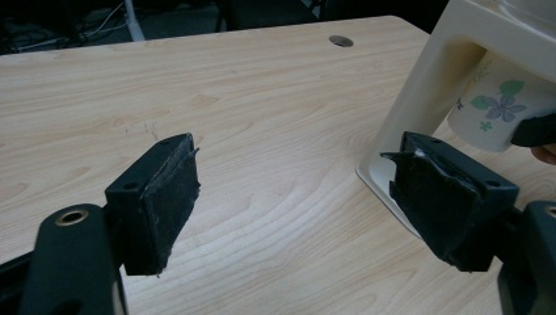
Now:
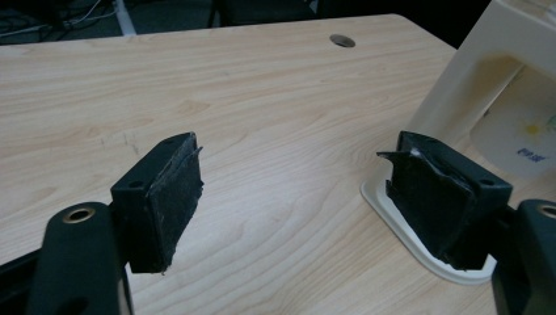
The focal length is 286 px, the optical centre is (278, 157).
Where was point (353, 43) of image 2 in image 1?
[351, 43]
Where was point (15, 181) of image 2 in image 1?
[55, 162]
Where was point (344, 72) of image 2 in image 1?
[342, 69]
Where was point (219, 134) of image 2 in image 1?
[228, 123]
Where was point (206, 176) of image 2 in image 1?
[217, 158]
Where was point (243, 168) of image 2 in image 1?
[249, 151]
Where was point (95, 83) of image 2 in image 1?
[117, 81]
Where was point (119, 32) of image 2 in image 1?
[131, 40]
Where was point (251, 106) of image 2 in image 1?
[256, 99]
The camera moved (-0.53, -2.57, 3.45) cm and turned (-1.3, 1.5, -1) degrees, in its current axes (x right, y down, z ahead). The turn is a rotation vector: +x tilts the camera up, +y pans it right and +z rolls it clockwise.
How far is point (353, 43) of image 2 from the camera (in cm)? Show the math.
Same point in image 1: (351, 43)
Lens distortion: small
With the camera's turn undone = (351, 43) rotated by (1.3, -1.5, 1) degrees = (346, 37)
Parallax in x = 346 - 353 = -7 px, too small to triangulate
Depth by eye ~ 52.6 cm
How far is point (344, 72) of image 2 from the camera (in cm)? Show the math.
Same point in image 1: (342, 69)
Lens distortion: small
With the camera's turn undone = (342, 69) rotated by (1.3, -1.5, 1) degrees = (336, 63)
Parallax in y = 63 - 72 = -9 px, too small to triangulate
Depth by eye ~ 45.0 cm
